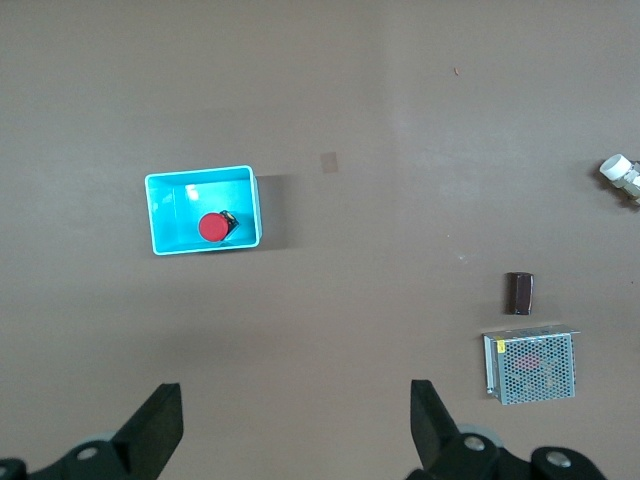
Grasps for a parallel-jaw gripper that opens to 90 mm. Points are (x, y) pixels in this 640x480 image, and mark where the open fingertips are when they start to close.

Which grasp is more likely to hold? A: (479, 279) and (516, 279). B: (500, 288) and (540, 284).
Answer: B

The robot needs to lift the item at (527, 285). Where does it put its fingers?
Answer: [[505, 291], [533, 294]]

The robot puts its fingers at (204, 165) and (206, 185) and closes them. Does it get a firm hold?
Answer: Yes

